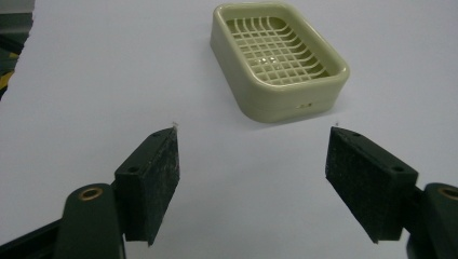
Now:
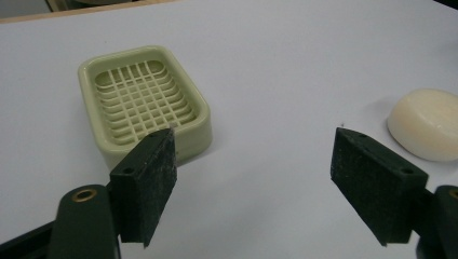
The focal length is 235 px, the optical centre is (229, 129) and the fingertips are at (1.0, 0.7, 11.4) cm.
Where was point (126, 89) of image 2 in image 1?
[253, 39]
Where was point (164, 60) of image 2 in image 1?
[288, 18]
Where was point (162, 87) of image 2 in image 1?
[286, 44]
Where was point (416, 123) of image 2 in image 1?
out of view
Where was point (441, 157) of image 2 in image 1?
out of view
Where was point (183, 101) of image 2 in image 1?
[311, 59]
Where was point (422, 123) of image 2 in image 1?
out of view
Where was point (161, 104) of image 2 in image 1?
[289, 58]
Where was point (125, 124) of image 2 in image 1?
[259, 70]
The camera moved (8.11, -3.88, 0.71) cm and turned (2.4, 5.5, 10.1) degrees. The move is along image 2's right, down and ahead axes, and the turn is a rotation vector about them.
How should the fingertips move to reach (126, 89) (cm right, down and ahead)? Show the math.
Match in image 1: (253, 39)
Lens distortion: small
Without the rotation = (253, 39) rotated by (-2.4, -5.5, -10.1) degrees = (215, 49)
Disparity in x = 215 - 126 = 89 px
Pixels from centre = 215 - 229 = -14 px
Depth = (focal length · move right - pixels from centre · move ahead) / disparity = (235 · 8.11 - (-14) · 0.71) / 89 = (1905.85 - (-9.94)) / 89 = 1915.79 / 89 = 21.5 cm
Right of the camera = (x - centre x) · depth / focal length = (126 - 229) · 21.5 / 235 = -9.4 cm
Down from the camera = (y - centre y) · depth / focal length = (89 - 129) · 21.5 / 235 = -3.7 cm
Offset = (right, down, depth) - fingertips = (-9.4, -3.7, 21.5) - (1.0, 0.7, 11.4) = (-10.4, -4.4, 10.1) cm
Between the fingers? no
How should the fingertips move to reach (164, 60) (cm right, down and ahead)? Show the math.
Match in image 1: (288, 18)
Lens distortion: small
Without the rotation = (288, 18) rotated by (-2.4, -5.5, -10.1) degrees = (245, 25)
Disparity in x = 245 - 164 = 81 px
Pixels from centre = 245 - 229 = 16 px
Depth = (focal length · move right - pixels from centre · move ahead) / disparity = (235 · 8.11 - 16 · 0.71) / 81 = (1905.85 - 11.36) / 81 = 1894.49 / 81 = 23.4 cm
Right of the camera = (x - centre x) · depth / focal length = (164 - 229) · 23.4 / 235 = -6.5 cm
Down from the camera = (y - centre y) · depth / focal length = (60 - 129) · 23.4 / 235 = -6.9 cm
Offset = (right, down, depth) - fingertips = (-6.5, -6.9, 23.4) - (1.0, 0.7, 11.4) = (-7.5, -7.6, 12.0) cm
Between the fingers? no
